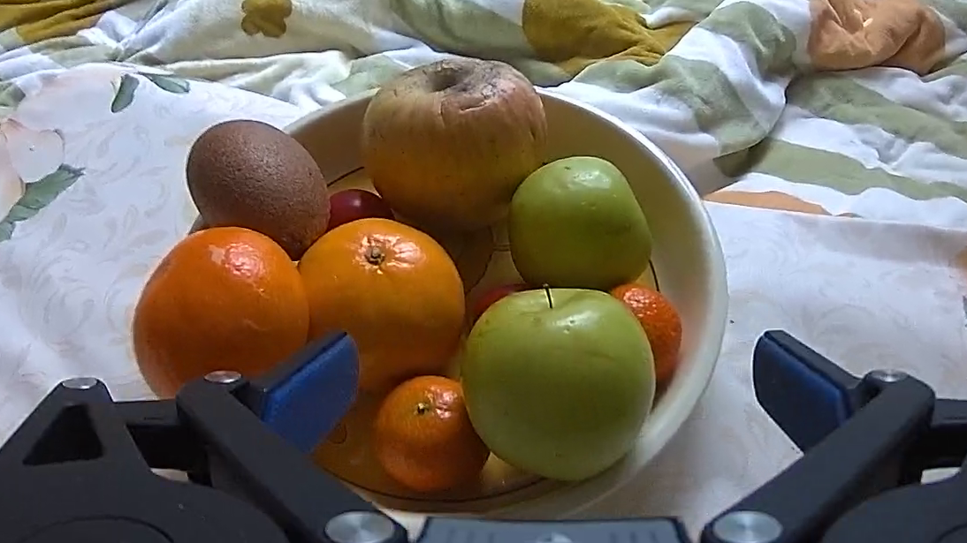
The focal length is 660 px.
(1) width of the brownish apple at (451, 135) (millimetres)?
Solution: About 68 millimetres
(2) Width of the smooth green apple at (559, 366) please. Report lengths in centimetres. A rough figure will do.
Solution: About 5 centimetres
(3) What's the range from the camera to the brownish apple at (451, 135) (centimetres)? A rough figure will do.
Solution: About 23 centimetres
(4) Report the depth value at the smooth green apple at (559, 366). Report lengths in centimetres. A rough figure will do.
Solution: About 16 centimetres
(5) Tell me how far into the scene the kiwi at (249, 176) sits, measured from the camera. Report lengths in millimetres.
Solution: About 200 millimetres
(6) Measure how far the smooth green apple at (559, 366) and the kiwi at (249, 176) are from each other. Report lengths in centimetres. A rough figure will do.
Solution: About 12 centimetres
